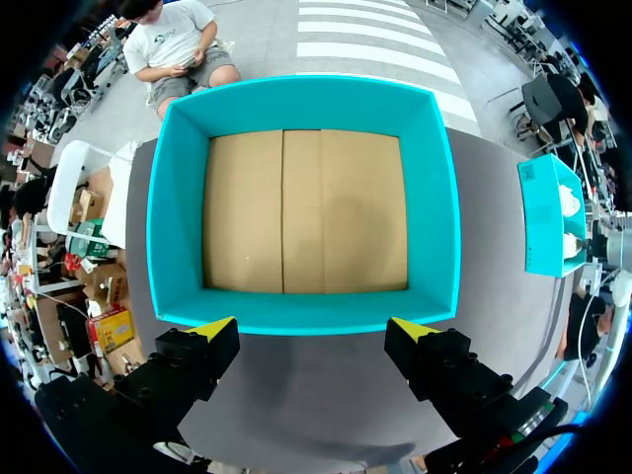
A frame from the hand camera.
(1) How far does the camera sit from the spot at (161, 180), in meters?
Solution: I'd estimate 0.213 metres.
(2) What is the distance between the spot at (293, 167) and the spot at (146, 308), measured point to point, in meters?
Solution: About 0.434 metres apart.
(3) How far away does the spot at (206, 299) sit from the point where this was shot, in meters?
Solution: Somewhere near 0.275 metres.
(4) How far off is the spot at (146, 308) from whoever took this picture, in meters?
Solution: Its depth is about 0.336 metres.
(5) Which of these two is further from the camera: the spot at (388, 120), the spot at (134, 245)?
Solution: My answer is the spot at (134, 245).
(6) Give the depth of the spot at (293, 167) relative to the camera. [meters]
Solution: Roughly 0.331 metres.
